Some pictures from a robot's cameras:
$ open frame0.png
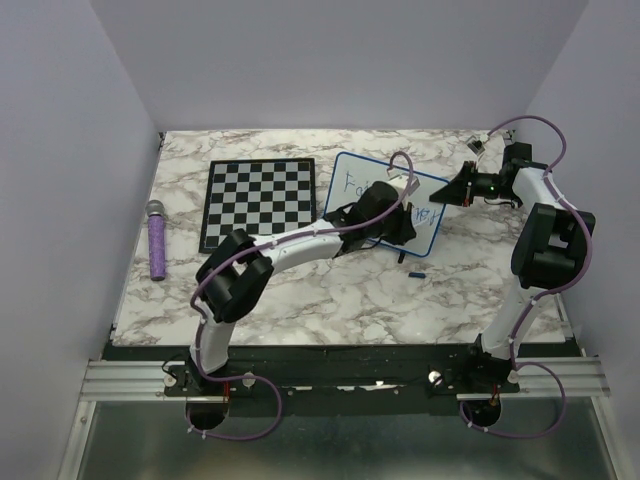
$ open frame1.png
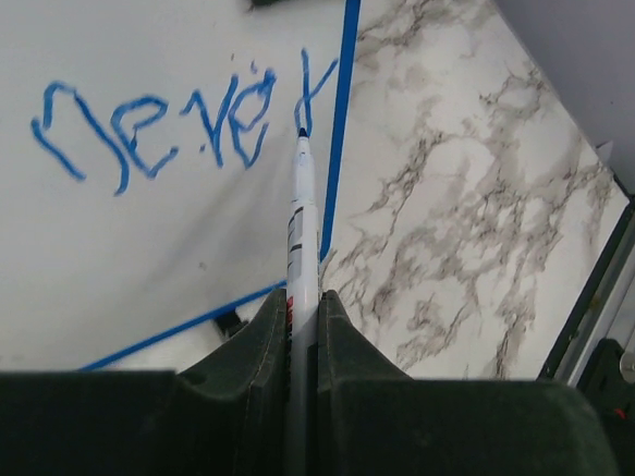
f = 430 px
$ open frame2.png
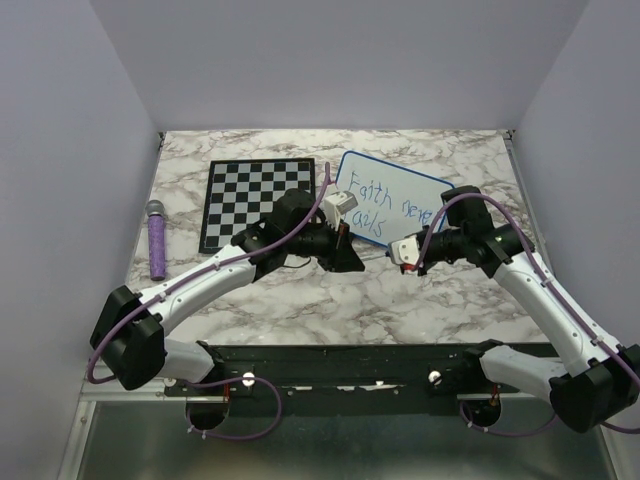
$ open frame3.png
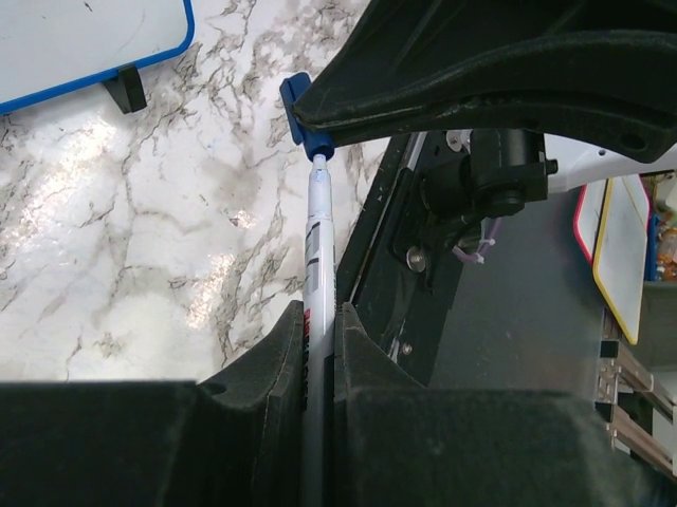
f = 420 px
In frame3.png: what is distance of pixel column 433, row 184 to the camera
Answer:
18.2 in
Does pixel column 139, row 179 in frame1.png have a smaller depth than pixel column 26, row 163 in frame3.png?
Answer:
yep
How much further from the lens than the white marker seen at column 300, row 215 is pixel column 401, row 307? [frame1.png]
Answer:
6.8 in
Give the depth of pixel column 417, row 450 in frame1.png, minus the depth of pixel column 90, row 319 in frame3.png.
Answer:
-9.5 in
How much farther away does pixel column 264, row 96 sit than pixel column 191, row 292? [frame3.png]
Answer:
2.5 in
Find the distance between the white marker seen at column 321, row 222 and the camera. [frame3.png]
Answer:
5.4 in
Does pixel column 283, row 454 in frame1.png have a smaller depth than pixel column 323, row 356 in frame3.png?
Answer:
yep
